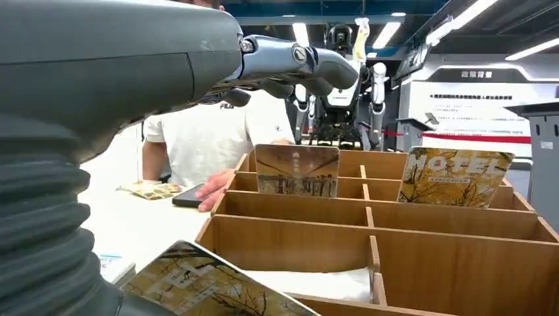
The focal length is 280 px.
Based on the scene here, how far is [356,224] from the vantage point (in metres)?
0.162

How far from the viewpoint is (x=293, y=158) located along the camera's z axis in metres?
0.161

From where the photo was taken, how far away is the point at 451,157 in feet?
0.459

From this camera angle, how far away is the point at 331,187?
0.539 ft

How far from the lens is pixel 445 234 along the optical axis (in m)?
0.139

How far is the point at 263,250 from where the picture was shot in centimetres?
15.5

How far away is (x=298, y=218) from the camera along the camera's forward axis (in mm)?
168

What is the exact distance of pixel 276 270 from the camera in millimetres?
155

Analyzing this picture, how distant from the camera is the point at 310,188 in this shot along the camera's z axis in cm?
16.6
